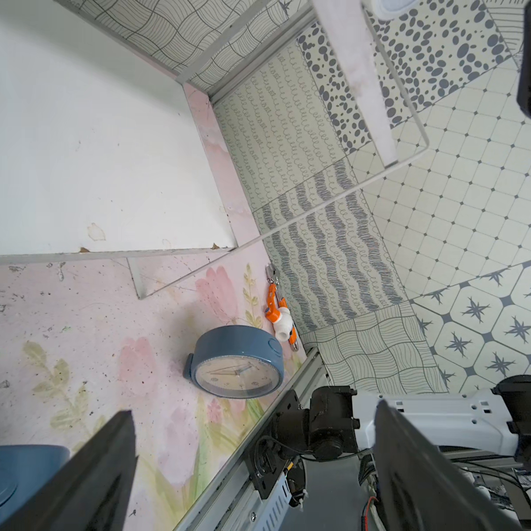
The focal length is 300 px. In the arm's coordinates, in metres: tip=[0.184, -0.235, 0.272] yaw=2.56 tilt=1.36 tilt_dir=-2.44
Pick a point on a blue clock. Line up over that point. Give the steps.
Blue clock: pixel (234, 366)
Spot straight below the gripper: (90, 466)
Gap right in the picture ≈ 0.194 m
Gap up in the picture ≈ 0.138 m
Picture right, in the arm's axes = (cos(yaw), sin(yaw)) = (cos(2.56), sin(2.56)) = (-0.836, 0.549)
Picture up, in the arm's axes = (-sin(yaw), cos(yaw)) = (-0.549, -0.836)
Move = gap right * picture right + gap up * picture up = 0.194 * (-0.836, 0.549) + 0.138 * (-0.549, -0.836) = (-0.238, -0.009) m
Goal = tip + move = (0.184, -0.235) + (-0.238, -0.009) = (-0.054, -0.244) m
Distance to move = sqrt((-0.238)^2 + (-0.009)^2) = 0.238 m
Already lined up (within 0.02 m)? 0.238 >= 0.02, so no
